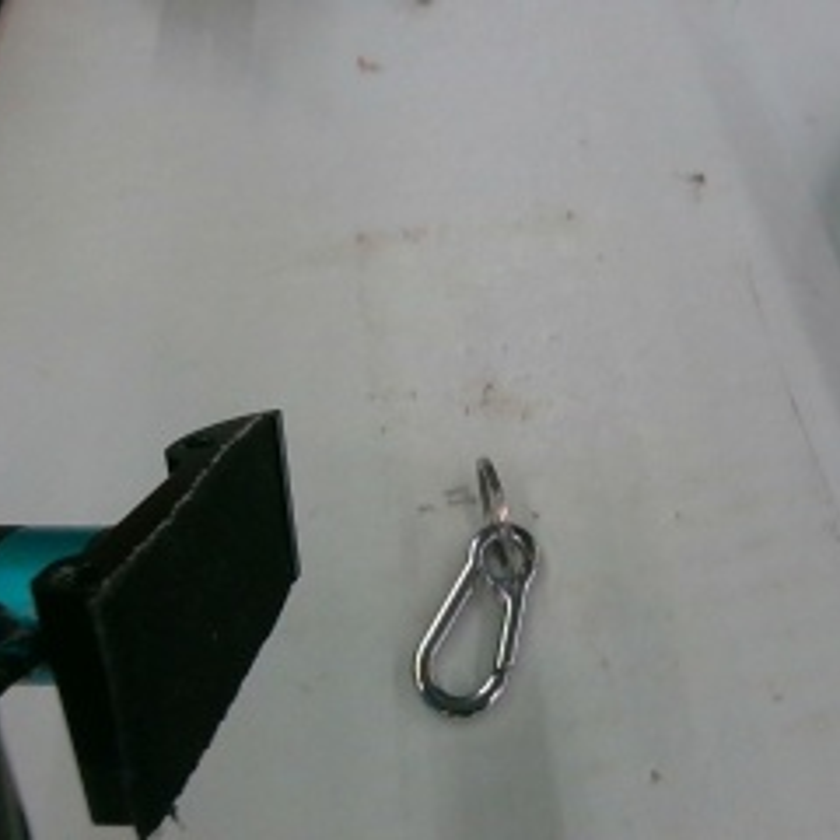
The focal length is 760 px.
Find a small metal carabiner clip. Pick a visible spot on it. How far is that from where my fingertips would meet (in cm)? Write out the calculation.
Where the fingertips would meet: at (585, 463), depth ≈ 11.2 cm
Small metal carabiner clip: at (502, 561), depth ≈ 19.4 cm
Ahead = object depth - fingertip depth = 19.4 - 11.2 = 8.2 cm
Right of the fingertips ≈ -1.5 cm
Down from the fingertips ≈ 3.0 cm
Distance = √(ahead² + right² + down²) = √(8.2² + (-1.5)² + 3.0²) = 8.9 cm
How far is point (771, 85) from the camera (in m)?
0.294
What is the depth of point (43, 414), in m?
0.216
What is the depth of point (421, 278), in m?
0.243
